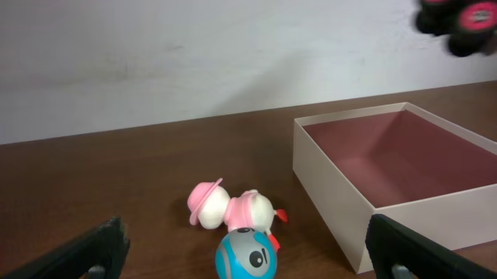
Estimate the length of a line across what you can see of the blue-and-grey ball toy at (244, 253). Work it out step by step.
Actual size ≈ 5.5 cm
Opposite edges: (216, 253), (276, 253)
Size in the image = 276 - 216 = 60 px
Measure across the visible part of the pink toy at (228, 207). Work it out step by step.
Actual size ≈ 10.4 cm
Opposite edges: (188, 196), (272, 221)
Size in the image = √((272 - 188)² + (221 - 196)²) = 88 px
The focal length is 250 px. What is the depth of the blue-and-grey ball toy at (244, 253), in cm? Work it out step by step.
Depth = focal length · actual size / size in the image = 250 · 5.5 / 60 = 22.9 cm
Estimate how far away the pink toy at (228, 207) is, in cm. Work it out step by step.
Depth = focal length · actual size / size in the image = 250 · 10.4 / 88 = 29.5 cm
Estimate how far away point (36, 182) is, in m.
0.433
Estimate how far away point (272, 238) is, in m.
0.273
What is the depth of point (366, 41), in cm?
61.5
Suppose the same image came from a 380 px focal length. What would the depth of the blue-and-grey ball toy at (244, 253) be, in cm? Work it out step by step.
Depth = focal length · actual size / size in the image = 380 · 5.5 / 60 = 34.8 cm
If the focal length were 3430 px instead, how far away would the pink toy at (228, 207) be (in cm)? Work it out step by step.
Depth = focal length · actual size / size in the image = 3430 · 10.4 / 88 = 405.4 cm
